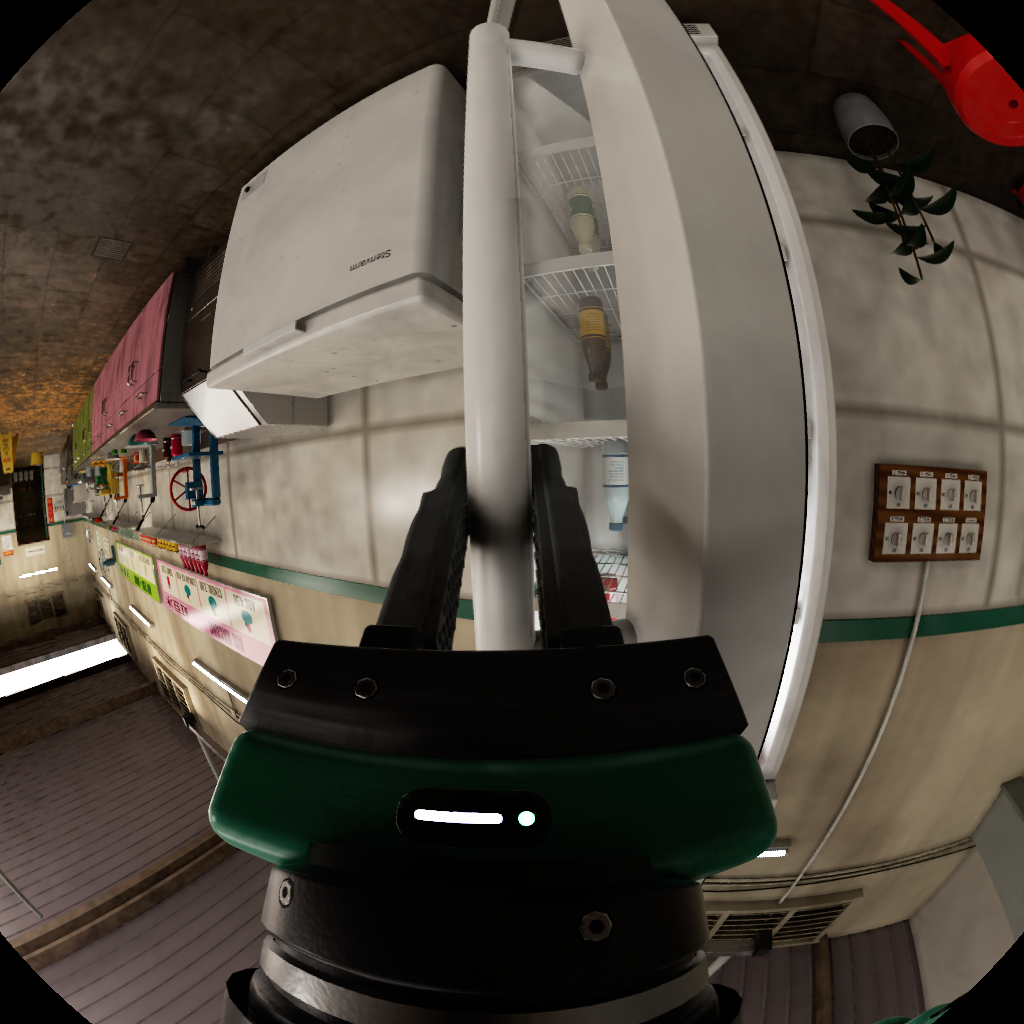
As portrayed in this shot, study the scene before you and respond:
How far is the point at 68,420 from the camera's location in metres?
3.072

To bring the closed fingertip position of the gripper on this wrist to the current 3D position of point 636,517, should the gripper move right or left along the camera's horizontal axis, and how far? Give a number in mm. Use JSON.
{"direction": "right", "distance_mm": 50}

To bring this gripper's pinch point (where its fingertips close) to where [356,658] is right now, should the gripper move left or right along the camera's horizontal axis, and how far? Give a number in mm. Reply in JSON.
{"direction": "left", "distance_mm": 22}

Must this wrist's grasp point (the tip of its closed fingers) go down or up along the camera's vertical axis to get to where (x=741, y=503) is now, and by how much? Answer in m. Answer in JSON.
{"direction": "down", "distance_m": 0.018}

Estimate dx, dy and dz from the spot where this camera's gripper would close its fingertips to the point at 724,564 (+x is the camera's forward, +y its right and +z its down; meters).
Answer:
(-0.063, 0.065, 0.036)

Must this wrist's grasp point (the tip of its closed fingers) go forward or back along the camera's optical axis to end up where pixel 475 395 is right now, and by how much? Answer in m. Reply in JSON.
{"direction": "back", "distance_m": 0.044}

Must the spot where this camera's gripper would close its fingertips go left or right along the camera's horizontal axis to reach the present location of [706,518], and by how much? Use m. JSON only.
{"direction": "right", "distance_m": 0.058}

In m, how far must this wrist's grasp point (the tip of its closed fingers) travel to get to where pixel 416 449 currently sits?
1.353

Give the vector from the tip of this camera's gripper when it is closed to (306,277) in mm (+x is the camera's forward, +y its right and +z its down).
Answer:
(589, -490, -543)

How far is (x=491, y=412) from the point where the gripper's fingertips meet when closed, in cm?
4.7

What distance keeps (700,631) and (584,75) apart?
0.871 ft

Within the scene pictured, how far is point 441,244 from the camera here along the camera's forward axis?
0.678m

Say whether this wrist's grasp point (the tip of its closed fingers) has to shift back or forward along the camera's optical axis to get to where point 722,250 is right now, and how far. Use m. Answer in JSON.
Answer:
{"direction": "back", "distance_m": 0.074}

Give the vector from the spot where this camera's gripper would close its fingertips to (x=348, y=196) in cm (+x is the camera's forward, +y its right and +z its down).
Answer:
(52.1, -38.7, -73.3)

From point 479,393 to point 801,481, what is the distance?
4.32 inches

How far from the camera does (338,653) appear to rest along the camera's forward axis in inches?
2.44

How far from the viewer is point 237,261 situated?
2.899 ft

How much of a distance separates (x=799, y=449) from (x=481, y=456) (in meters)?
0.105

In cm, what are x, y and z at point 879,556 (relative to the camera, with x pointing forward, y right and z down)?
(84.5, 111.7, 13.5)

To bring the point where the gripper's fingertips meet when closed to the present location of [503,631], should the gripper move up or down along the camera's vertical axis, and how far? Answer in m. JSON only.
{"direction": "down", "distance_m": 0.060}
